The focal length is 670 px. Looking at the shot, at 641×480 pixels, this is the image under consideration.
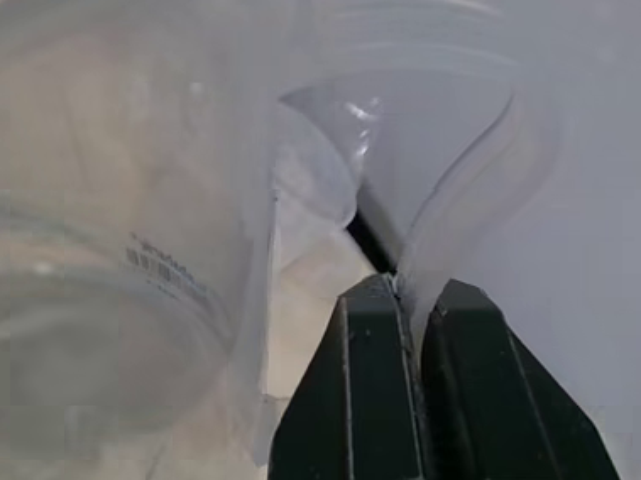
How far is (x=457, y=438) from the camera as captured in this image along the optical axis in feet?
0.208

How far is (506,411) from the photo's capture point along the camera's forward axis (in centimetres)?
6.4

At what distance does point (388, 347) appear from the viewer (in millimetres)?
73

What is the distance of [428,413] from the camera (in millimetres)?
73

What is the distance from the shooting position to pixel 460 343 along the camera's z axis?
7.1 centimetres

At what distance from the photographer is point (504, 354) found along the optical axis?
7.1 centimetres

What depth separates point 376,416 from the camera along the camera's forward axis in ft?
0.221
